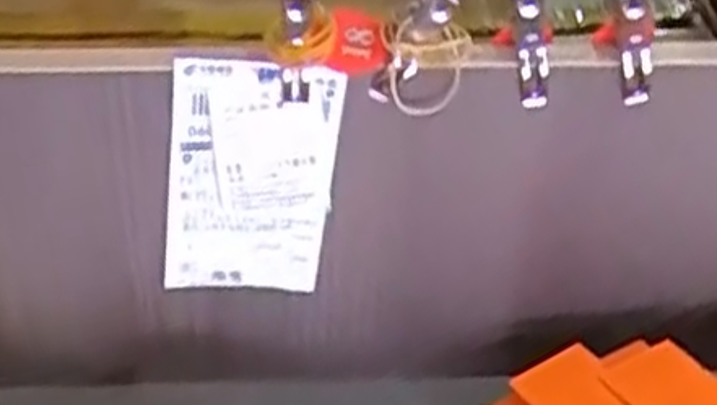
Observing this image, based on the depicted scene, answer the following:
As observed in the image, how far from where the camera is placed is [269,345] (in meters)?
0.583

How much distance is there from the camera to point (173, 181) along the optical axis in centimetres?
50.2

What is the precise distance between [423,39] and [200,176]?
0.401 ft

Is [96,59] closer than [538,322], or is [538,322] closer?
[96,59]

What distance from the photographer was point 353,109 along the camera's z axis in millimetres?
490

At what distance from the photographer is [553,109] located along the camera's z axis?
49.7 centimetres

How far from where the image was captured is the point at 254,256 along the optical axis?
541 mm

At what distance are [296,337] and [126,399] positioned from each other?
102 millimetres

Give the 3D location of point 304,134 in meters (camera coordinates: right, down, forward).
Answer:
(-0.024, -0.031, 0.498)

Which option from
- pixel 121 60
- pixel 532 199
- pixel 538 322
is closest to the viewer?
pixel 121 60

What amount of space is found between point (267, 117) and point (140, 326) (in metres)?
0.148

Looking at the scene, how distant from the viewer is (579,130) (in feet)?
1.659

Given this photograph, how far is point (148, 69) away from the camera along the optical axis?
47.1 centimetres

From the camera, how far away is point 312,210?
52.6cm

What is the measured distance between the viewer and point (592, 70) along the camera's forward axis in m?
0.487

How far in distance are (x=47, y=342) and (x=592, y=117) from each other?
307 mm

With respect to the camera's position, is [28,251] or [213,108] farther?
[28,251]

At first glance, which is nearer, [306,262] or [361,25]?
[361,25]

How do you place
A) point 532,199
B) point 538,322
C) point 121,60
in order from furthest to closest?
point 538,322
point 532,199
point 121,60

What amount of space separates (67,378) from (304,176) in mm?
191

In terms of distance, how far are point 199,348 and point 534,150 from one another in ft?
0.684

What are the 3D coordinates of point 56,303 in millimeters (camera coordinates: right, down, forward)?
(-157, 52, 566)

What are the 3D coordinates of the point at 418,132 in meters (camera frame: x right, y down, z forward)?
(0.027, -0.031, 0.494)
